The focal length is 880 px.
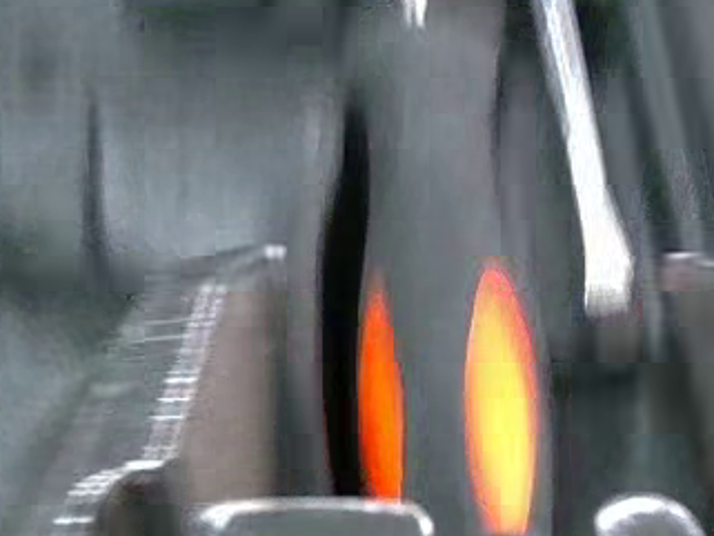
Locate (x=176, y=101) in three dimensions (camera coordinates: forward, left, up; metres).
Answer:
(0.131, 0.026, 0.025)

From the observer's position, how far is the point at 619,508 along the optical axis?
0.197 feet

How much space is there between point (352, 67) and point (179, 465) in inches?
3.33

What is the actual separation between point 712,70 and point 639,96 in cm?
1.2

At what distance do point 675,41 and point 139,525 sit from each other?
114 millimetres

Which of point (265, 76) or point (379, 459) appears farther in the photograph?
point (265, 76)

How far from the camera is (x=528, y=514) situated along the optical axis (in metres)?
0.10

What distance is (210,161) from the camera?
12.7cm

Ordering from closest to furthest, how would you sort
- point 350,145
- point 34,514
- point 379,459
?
1. point 34,514
2. point 379,459
3. point 350,145

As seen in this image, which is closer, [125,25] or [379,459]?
[379,459]

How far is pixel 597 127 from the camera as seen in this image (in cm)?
14.0

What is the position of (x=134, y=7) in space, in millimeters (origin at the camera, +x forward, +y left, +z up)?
(137, 34, 40)

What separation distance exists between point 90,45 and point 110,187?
2.4 centimetres

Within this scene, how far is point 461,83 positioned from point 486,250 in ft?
0.09

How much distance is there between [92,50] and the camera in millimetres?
133

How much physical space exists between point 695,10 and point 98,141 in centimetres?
9.5

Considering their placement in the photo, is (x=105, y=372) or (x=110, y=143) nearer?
(x=105, y=372)

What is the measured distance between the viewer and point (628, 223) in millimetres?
133

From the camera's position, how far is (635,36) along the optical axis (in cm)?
14.1

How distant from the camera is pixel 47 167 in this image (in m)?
0.13

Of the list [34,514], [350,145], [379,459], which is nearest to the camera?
[34,514]

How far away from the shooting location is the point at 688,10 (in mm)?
138

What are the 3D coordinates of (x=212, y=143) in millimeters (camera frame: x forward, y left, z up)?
(128, 21, 18)
